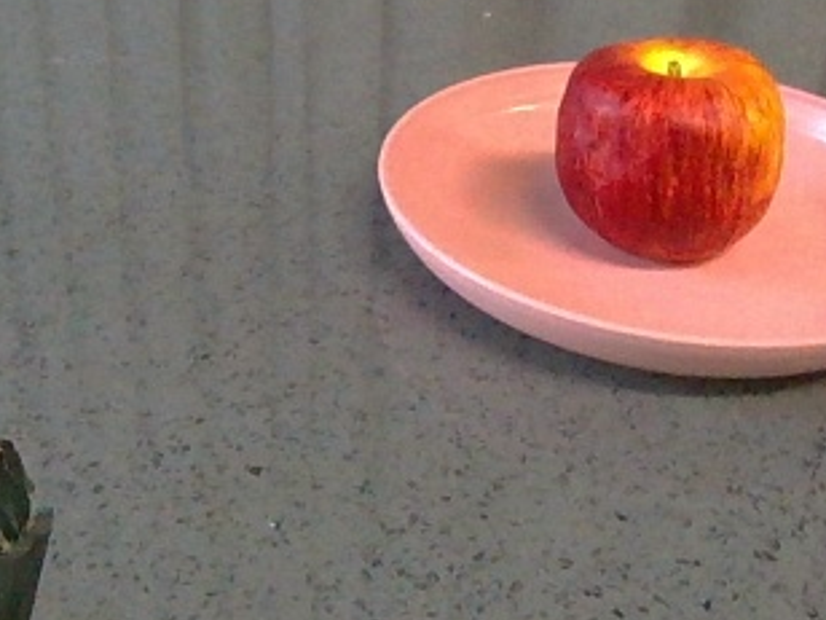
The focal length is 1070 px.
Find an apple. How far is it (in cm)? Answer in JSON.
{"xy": [669, 148], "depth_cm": 31.3}
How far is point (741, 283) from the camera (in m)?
0.342
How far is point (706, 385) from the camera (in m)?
0.302
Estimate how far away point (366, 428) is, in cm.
28.6
